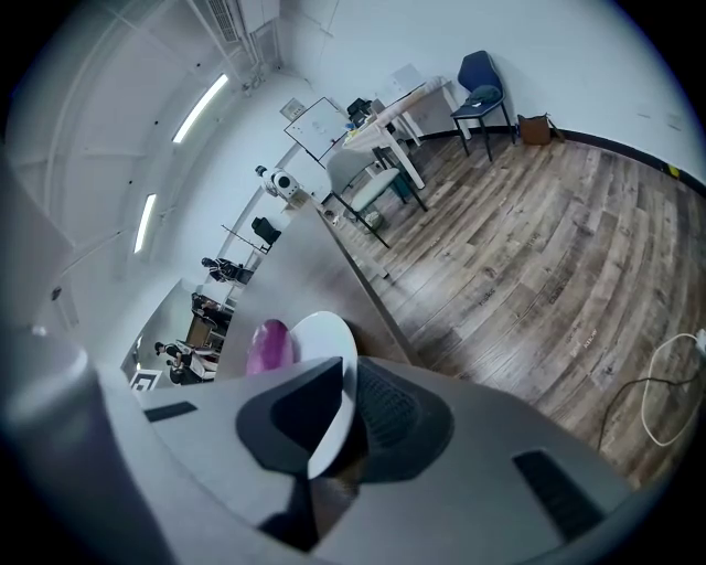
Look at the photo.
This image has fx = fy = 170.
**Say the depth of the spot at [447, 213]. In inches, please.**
About 42.4 in.

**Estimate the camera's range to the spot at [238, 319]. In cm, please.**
61.0 cm or so.

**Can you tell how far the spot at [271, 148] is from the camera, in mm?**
It's roughly 2789 mm from the lens.

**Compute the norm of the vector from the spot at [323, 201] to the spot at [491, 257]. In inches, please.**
About 147.6 in, straight-line.

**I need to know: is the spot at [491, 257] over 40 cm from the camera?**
Yes

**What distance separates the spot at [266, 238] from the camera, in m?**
3.675 m or so.

